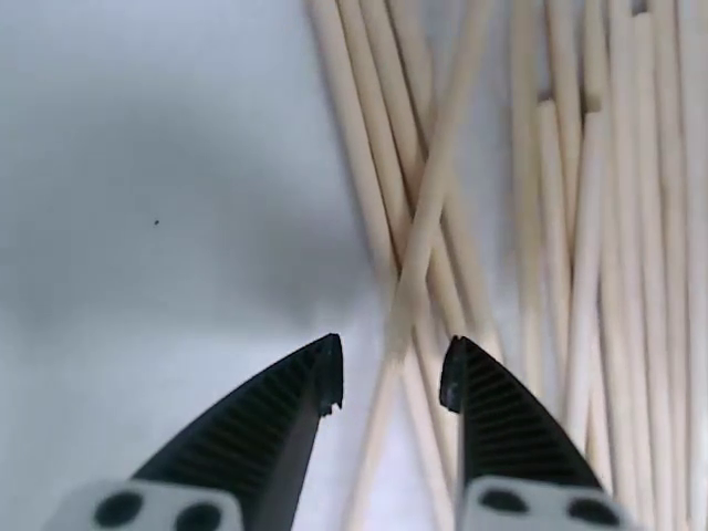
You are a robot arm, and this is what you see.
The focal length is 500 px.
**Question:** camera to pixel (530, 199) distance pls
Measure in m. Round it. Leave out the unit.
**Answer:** 0.13

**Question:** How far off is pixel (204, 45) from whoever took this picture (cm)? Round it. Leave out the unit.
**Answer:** 11

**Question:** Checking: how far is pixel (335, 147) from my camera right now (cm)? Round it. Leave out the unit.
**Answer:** 12

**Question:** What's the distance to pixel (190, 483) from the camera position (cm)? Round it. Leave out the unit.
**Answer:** 8

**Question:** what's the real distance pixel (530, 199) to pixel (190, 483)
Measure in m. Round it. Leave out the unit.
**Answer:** 0.10

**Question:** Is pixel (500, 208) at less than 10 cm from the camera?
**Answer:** no

